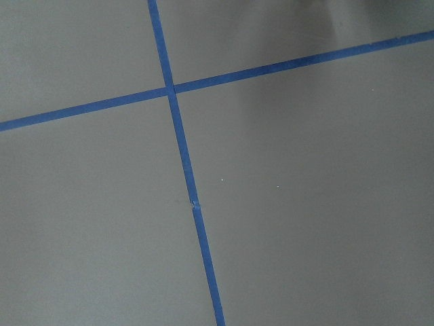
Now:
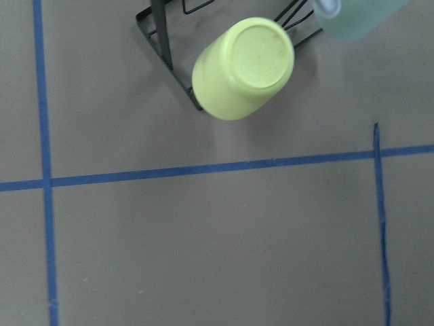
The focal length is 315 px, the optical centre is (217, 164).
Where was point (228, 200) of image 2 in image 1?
[354, 86]
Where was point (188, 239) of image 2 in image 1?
[316, 131]
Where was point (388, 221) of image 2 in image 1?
out of view
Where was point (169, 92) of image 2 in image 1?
out of view
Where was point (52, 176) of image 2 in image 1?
[174, 82]
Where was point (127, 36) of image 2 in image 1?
out of view
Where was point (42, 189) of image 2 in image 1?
[167, 97]
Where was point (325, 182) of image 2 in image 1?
out of view
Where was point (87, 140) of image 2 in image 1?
[204, 41]
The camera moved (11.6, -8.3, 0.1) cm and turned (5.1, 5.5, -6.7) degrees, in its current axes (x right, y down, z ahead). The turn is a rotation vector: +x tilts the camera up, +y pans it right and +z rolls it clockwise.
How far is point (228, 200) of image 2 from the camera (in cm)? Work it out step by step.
In image 1: (354, 86)
Lens distortion: small
Without the rotation = (354, 86) rotated by (-5.1, -5.5, 6.7) degrees = (324, 131)
Parallax in x = 324 - 228 = 96 px
Pixels from centre = 324 - 217 = 107 px
Depth = (focal length * move right - pixels from centre * move ahead) / parallax = (315 * 11.6 - 107 * 0.1) / 96 = (3654 - 10.7) / 96 = 3643.3 / 96 = 38.0 cm
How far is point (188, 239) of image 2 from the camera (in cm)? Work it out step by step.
In image 1: (316, 131)
Lens distortion: small
Without the rotation = (316, 131) rotated by (-5.1, -5.5, 6.7) degrees = (285, 169)
Parallax in x = 285 - 188 = 97 px
Pixels from centre = 285 - 217 = 68 px
Depth = (focal length * move right - pixels from centre * move ahead) / parallax = (315 * 11.6 - 68 * 0.1) / 97 = (3654 - 6.8) / 97 = 3647.2 / 97 = 37.6 cm
